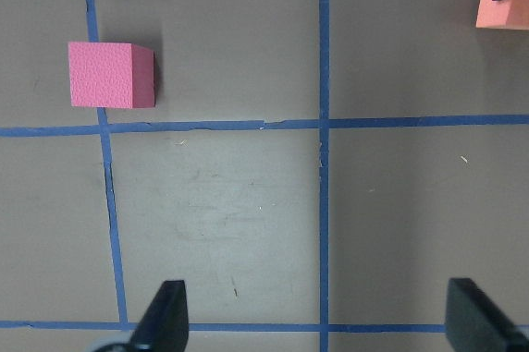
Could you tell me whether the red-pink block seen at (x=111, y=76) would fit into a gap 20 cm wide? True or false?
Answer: True
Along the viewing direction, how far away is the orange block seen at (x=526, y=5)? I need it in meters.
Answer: Roughly 0.365 m
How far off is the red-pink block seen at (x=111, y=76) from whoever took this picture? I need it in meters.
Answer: Roughly 0.401 m
